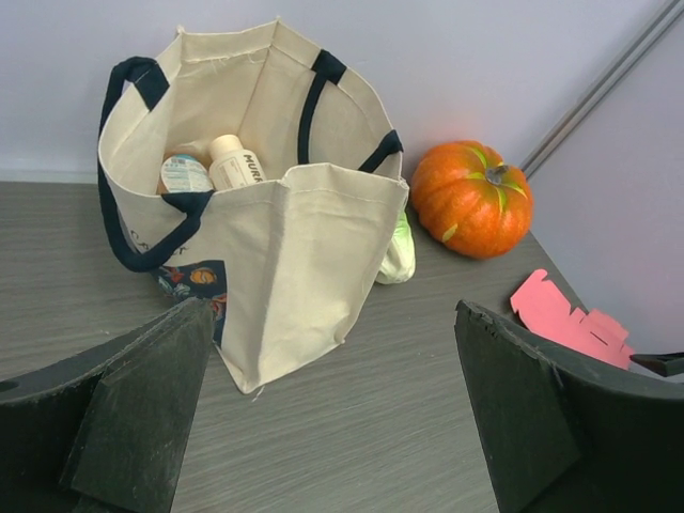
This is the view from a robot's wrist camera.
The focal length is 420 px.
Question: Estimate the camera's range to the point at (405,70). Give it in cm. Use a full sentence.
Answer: Looking through the camera, the point at (405,70) is about 61.3 centimeters away.

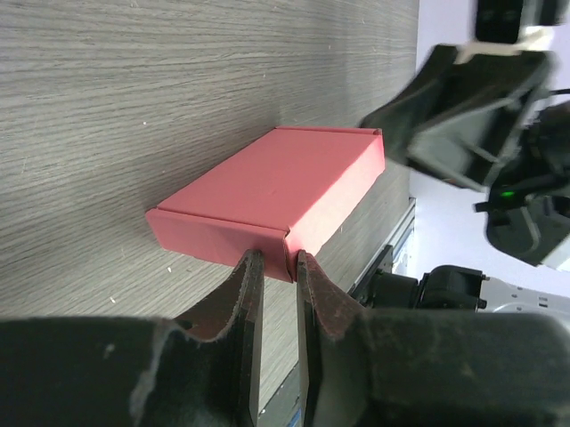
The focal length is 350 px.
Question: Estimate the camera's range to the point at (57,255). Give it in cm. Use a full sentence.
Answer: Looking through the camera, the point at (57,255) is about 14.0 centimeters away.

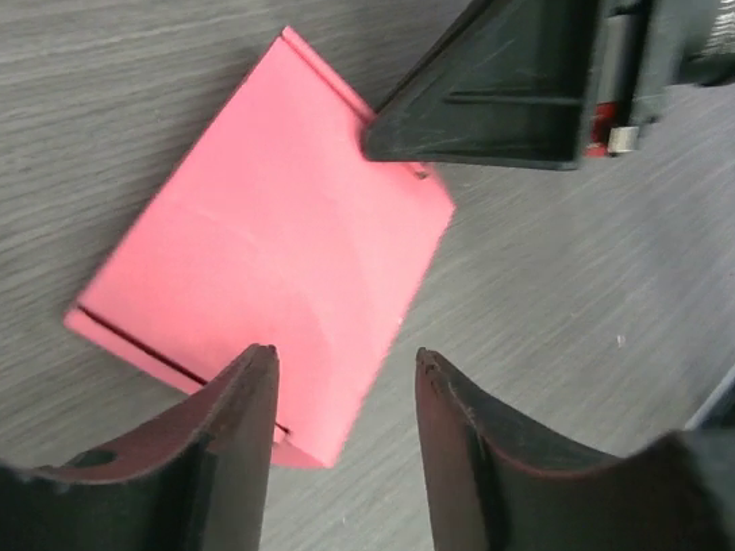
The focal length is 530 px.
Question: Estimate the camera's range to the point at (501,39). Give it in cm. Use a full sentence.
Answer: Looking through the camera, the point at (501,39) is about 18.4 centimeters away.

